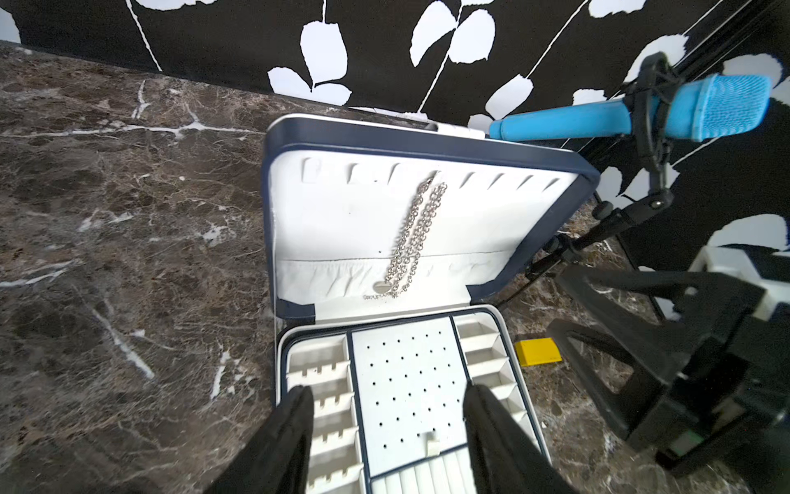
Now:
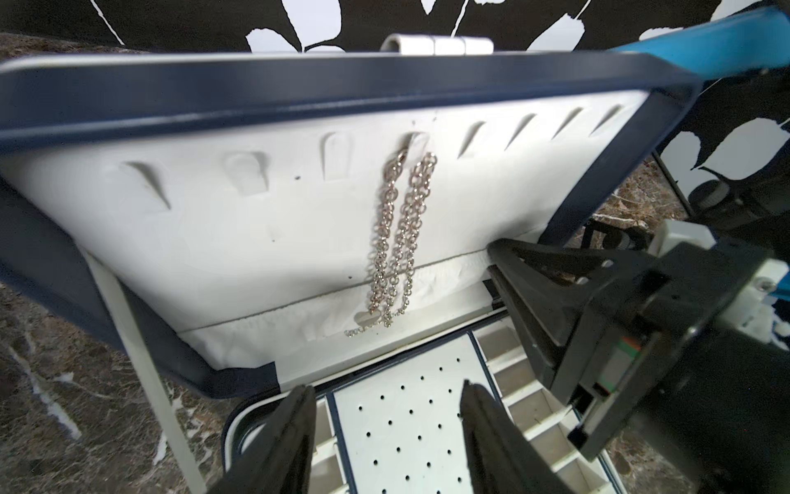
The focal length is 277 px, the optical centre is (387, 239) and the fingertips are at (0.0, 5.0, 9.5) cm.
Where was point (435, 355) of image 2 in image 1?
[424, 325]
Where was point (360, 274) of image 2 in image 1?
[386, 251]
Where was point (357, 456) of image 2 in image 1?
[362, 376]
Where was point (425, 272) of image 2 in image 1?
[427, 260]
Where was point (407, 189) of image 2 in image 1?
[427, 200]
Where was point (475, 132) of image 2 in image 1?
[469, 176]
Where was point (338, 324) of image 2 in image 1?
[362, 286]
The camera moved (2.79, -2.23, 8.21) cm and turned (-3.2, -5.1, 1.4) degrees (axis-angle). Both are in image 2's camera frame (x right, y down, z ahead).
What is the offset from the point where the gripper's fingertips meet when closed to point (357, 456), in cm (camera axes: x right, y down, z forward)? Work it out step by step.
Same point in image 1: (362, 376)
Lens distortion: small
Without the rotation = (362, 376) rotated by (3.2, 5.1, -1.4) degrees = (390, 357)
Disparity in y = 357 - 456 = -99 px
Pixels from centre = 357 - 239 = 118 px
Depth = (focal length * move down - pixels from centre * move ahead) / disparity = (277 * (-2.23) - 118 * 8.21) / (-99) = (-617.71 - 968.78) / (-99) = -1586.49 / (-99) = 16.0 cm
Right of the camera ~ -1.8 cm
Down from the camera ~ 11.7 cm
From the fingertips = (right, down, depth) - fingertips = (-1.8, 11.7, 16.0) - (0.0, 5.0, 9.5) = (-1.8, 6.7, 6.5) cm
Would closing now pinch that exact spot? no
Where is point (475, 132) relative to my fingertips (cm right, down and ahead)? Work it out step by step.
Same point in image 1: (469, 176)
Lens distortion: small, but non-square pixels can throw off triangulation
Estimated depth ~ 10.4 cm
Right of the camera ~ 3.3 cm
Down from the camera ~ -3.8 cm
From the fingertips = (right, down, depth) - fingertips = (3.3, -3.8, 10.4) - (0.0, 5.0, 9.5) = (3.3, -8.8, 0.9) cm
Would closing now pinch that exact spot? no
